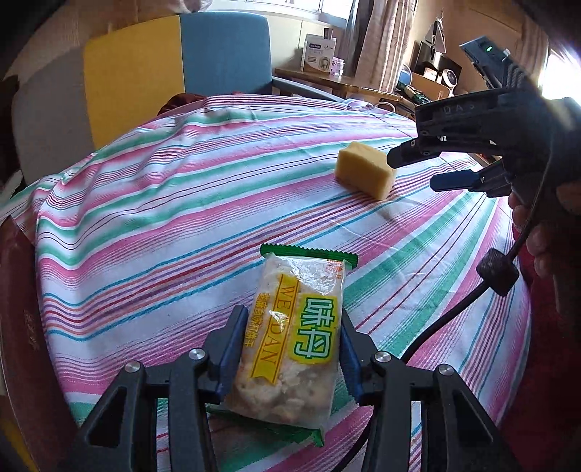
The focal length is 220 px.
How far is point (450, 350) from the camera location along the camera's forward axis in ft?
0.383

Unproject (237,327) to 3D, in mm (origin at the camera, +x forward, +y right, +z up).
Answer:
(94, -23, -33)

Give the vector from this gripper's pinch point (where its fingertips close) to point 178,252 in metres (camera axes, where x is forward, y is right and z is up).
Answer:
(0.015, -0.078, 0.036)

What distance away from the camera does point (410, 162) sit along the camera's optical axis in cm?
14.7

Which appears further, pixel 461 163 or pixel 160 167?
pixel 461 163

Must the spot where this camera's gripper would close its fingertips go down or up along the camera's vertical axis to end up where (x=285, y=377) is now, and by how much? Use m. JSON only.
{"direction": "down", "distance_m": 0.018}

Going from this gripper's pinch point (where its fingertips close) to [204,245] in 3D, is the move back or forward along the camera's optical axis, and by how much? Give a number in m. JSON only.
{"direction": "forward", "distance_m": 0.023}

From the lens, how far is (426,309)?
138mm

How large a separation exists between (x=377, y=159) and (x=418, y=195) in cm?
8.2

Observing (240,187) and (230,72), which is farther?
(230,72)

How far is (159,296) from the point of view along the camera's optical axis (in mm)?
123

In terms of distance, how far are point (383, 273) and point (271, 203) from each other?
11.1cm

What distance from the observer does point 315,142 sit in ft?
0.961

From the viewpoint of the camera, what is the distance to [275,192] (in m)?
0.204

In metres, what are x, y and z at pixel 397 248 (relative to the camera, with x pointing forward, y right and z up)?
(0.175, 0.094, 0.004)

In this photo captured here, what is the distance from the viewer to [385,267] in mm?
161

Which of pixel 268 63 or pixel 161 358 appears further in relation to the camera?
pixel 268 63

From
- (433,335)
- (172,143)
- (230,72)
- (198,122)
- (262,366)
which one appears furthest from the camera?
(230,72)

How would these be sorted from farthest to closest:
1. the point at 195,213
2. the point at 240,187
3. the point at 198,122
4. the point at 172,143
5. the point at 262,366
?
the point at 198,122
the point at 172,143
the point at 240,187
the point at 195,213
the point at 262,366

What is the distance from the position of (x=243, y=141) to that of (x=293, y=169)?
93 mm

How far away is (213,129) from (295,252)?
26.7cm

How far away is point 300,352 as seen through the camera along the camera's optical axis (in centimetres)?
9.2

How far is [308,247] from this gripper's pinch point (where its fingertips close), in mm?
55

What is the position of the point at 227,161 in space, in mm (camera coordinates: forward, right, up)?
(232, -69, 105)

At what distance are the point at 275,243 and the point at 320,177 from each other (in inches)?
4.45

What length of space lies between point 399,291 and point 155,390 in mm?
158

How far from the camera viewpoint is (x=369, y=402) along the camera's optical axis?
0.207 feet
